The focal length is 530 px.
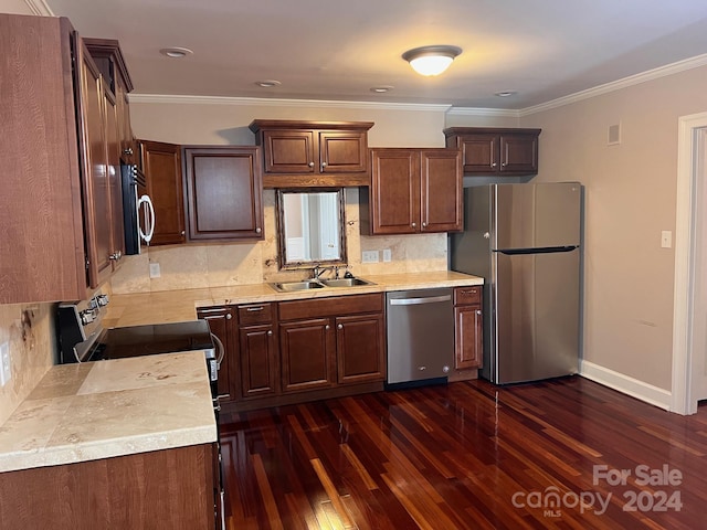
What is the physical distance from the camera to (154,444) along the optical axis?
1.48 metres

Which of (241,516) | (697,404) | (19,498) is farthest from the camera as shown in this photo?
(697,404)

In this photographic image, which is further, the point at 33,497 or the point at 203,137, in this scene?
the point at 203,137

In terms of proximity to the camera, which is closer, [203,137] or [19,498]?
[19,498]

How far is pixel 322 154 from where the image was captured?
4.14 metres

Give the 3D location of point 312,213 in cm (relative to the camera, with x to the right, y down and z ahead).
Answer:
(-35, -44, 449)

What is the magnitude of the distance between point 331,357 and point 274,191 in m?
1.42

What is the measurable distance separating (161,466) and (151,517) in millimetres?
152

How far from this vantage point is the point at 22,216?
4.67ft

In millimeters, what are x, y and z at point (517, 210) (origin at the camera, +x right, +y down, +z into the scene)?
(1297, -432, 4184)

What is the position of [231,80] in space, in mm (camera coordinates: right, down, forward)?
(-837, -1269, 3629)

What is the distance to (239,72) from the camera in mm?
3436

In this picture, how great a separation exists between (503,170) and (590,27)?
7.06ft

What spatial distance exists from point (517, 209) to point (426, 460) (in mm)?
2110

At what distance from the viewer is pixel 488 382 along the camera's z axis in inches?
175

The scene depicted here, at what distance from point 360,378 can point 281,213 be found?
4.89 feet

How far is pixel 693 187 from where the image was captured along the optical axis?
139 inches

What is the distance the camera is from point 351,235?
4625mm

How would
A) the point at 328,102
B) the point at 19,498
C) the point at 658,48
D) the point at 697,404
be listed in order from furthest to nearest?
the point at 328,102, the point at 697,404, the point at 658,48, the point at 19,498

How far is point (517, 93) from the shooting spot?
4316 mm

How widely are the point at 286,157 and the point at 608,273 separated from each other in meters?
2.71

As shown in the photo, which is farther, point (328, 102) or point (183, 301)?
point (328, 102)

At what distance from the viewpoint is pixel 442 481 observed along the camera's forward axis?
286 centimetres
